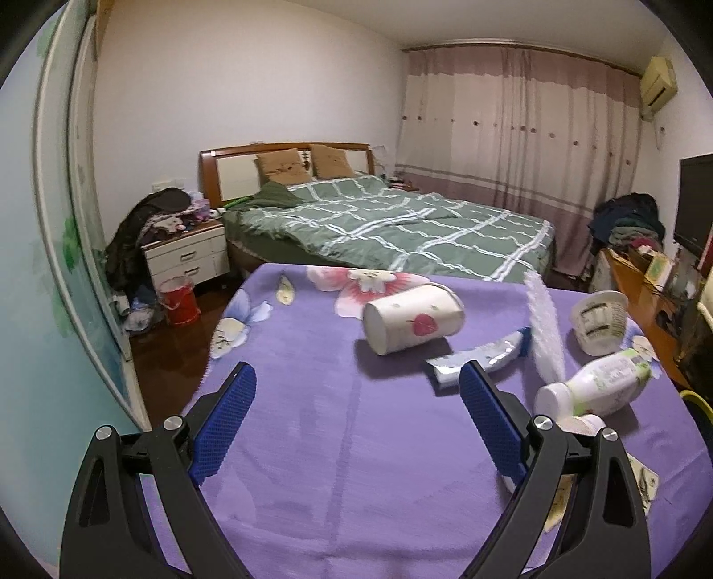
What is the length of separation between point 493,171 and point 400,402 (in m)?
3.12

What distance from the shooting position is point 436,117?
271.3 centimetres

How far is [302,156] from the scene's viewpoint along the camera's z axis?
224.1 centimetres

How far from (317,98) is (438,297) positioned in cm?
273.1

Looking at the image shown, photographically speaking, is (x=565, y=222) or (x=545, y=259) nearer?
(x=545, y=259)

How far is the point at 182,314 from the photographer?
143.5 centimetres

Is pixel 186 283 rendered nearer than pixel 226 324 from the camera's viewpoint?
No

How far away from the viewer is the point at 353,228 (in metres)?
1.21

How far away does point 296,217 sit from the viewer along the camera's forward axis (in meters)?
1.38

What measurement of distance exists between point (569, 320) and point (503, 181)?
2.86m

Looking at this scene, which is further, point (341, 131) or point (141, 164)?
point (341, 131)

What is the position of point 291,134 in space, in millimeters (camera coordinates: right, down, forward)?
(-572, -1455, 2157)

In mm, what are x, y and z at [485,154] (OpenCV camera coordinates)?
(1470, -1556, 2524)

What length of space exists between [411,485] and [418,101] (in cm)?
373.6

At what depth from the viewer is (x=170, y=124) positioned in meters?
1.39

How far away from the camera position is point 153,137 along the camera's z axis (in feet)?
4.37

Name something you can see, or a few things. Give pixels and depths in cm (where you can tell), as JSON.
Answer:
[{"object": "bed", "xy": [401, 232], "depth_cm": 118.7}, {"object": "table", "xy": [312, 446], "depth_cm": 17.6}, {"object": "bottle", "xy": [597, 383]}, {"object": "cup", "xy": [412, 325], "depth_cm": 24.4}]

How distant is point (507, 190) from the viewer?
250.4 cm
